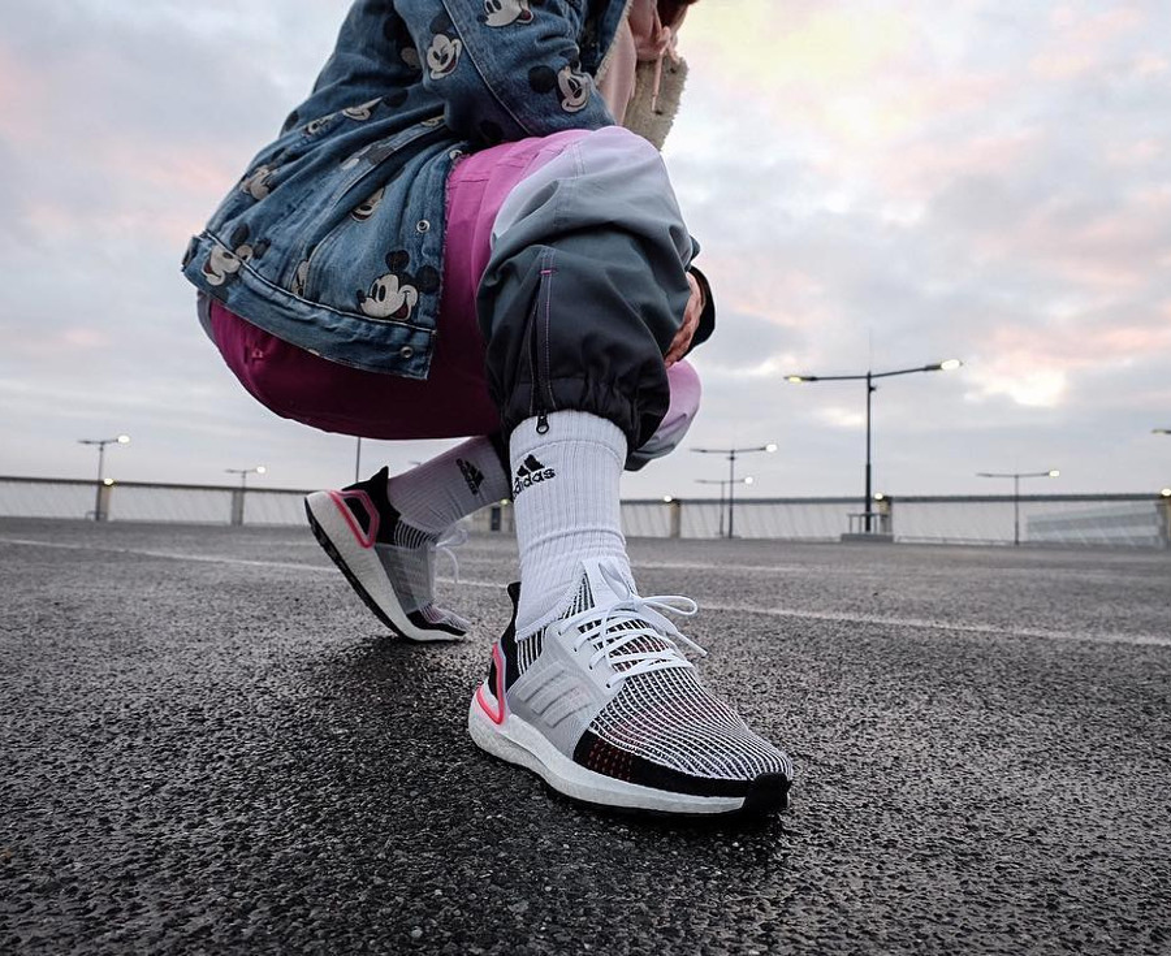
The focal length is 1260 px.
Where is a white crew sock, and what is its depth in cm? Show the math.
Position in the image: (564, 507)
Edge pixels: (543, 624), (579, 411)
Size in the image = sqrt((579 - 543)^2 + (624 - 411)^2) = 216 px
Actual size ≈ 17.3 cm
Distance = focal length * actual size / size in the image = 1260 * 17.3 / 216 = 100.9 cm
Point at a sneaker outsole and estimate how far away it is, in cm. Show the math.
Position in the image: (608, 787)
Edge pixels: (472, 740), (785, 808)
Size in the image = sqrt((785 - 472)^2 + (808 - 740)^2) = 320 px
Actual size ≈ 21.6 cm
Distance = focal length * actual size / size in the image = 1260 * 21.6 / 320 = 85.0 cm
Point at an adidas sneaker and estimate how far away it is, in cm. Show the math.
Position in the image: (622, 709)
Edge pixels: (497, 641), (786, 800)
Size in the image = sqrt((786 - 497)^2 + (800 - 641)^2) = 330 px
Actual size ≈ 23.9 cm
Distance = focal length * actual size / size in the image = 1260 * 23.9 / 330 = 91.3 cm
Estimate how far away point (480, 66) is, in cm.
114.0
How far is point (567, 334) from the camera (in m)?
0.98
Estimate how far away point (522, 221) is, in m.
1.04
